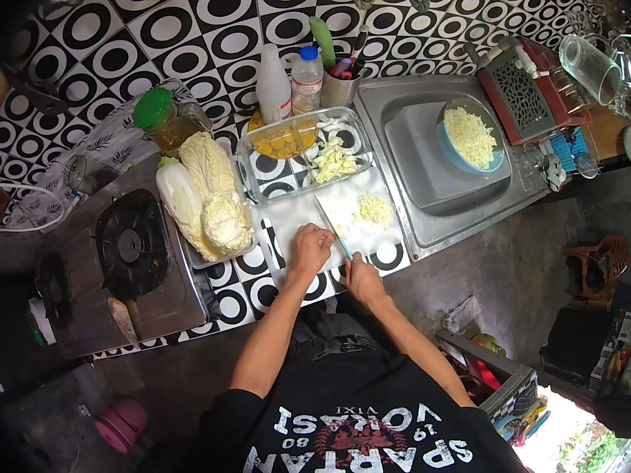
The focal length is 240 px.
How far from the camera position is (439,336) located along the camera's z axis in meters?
1.327

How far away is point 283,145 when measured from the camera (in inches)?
21.68

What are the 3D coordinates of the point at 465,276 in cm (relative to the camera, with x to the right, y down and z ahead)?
(101.3, 27.2, 141.0)

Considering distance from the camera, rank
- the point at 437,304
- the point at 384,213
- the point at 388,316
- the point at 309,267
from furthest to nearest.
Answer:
the point at 437,304 > the point at 384,213 > the point at 309,267 > the point at 388,316

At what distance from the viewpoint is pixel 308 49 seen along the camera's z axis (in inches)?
13.40

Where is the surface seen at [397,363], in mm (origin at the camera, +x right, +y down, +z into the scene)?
(137, 218, 358)

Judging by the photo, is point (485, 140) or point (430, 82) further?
point (430, 82)

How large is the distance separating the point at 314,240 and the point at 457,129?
0.453 meters

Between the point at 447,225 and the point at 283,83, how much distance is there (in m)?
0.524

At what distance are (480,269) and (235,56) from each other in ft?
5.899

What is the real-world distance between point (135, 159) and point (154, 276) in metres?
0.361

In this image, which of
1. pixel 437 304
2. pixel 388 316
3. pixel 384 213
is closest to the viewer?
pixel 388 316

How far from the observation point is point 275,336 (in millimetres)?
371

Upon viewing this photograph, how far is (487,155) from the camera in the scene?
0.484 m

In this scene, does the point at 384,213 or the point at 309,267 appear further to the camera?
the point at 384,213

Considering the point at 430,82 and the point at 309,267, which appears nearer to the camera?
the point at 309,267

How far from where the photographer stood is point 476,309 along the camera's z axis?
1.406 m

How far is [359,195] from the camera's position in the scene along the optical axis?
0.564 metres

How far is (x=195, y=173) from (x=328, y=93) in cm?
33.5

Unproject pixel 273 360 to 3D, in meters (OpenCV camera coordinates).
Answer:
(-0.071, 0.201, 0.355)

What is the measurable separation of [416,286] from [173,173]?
140.8cm

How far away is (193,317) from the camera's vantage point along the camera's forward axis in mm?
426

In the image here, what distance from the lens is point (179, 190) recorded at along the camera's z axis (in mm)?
376
